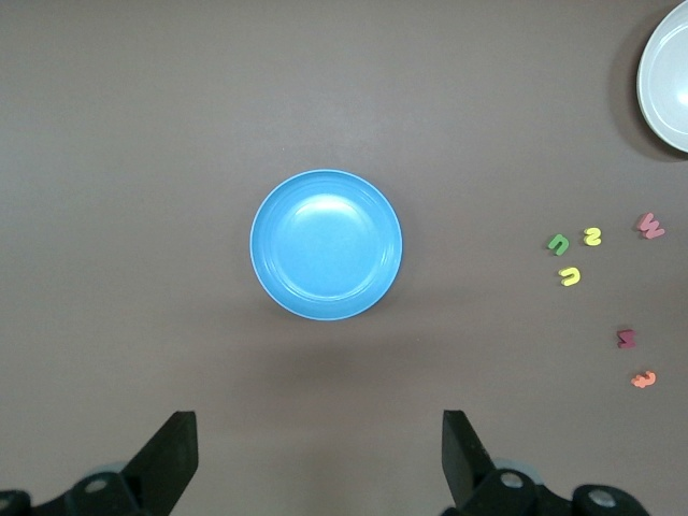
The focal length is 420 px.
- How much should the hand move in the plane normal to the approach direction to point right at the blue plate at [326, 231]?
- 18 millimetres left / 69 millimetres up.
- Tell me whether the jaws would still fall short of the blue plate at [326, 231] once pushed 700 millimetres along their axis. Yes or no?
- No.
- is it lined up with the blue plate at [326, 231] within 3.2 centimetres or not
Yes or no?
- No.
